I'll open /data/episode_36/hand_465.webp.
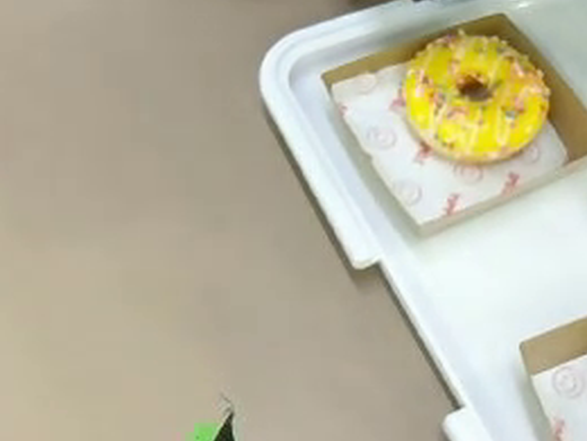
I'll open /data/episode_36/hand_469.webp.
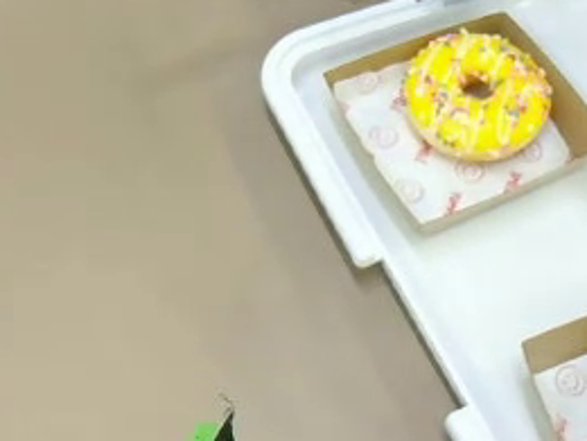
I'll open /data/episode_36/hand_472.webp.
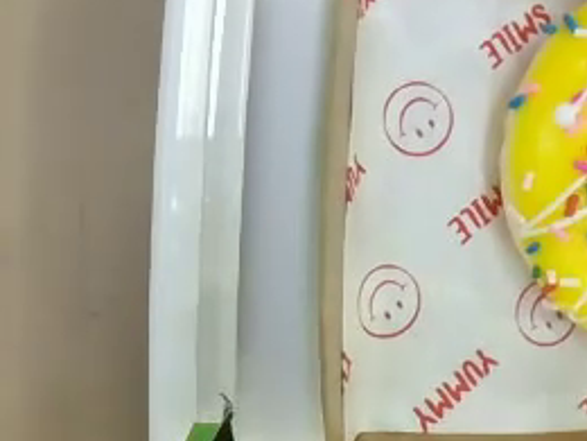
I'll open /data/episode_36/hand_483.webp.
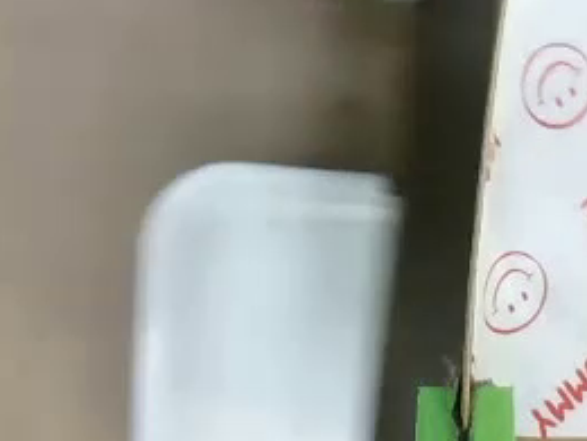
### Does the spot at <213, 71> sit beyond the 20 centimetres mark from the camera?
yes

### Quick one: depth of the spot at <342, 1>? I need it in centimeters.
47.3 centimetres

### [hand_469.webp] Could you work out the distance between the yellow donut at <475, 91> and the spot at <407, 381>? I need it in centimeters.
19.2 centimetres

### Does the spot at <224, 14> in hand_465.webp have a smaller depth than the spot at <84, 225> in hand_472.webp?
no

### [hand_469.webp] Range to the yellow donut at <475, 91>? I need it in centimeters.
51.0 centimetres

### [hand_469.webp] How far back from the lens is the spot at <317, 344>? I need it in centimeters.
45.9 centimetres

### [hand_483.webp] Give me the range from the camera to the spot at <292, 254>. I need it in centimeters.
46.7 centimetres

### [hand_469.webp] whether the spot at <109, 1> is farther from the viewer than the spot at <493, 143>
yes

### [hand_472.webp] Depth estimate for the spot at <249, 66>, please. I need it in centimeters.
17.8 centimetres

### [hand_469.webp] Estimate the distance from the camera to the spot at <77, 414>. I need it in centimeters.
44.6 centimetres

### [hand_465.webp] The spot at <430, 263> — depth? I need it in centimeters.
47.5 centimetres

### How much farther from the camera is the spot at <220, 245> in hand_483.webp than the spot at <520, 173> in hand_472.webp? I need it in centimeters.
28.3 centimetres

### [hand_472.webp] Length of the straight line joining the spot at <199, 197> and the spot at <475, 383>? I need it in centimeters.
8.4 centimetres

